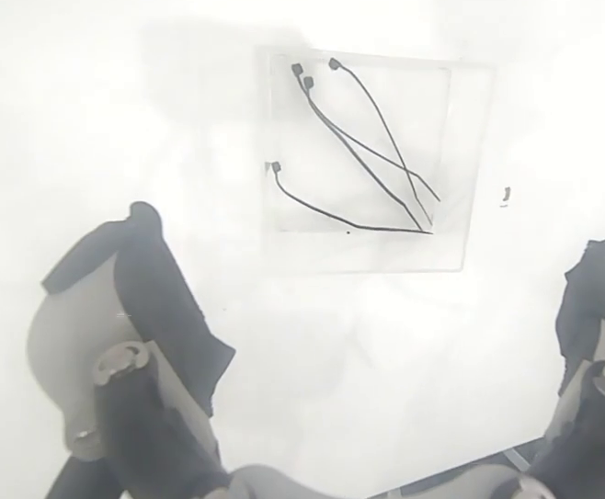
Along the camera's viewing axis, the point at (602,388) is seven centimetres out.
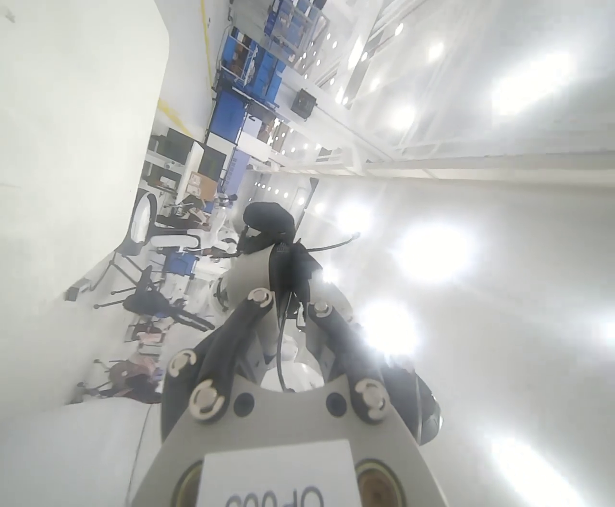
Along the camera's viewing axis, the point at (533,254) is three hundred twelve centimetres out.
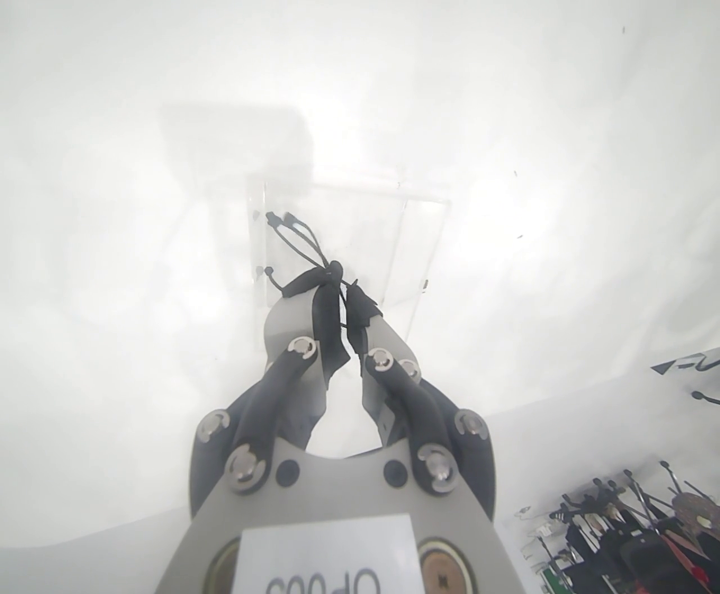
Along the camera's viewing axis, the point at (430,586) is four centimetres out.
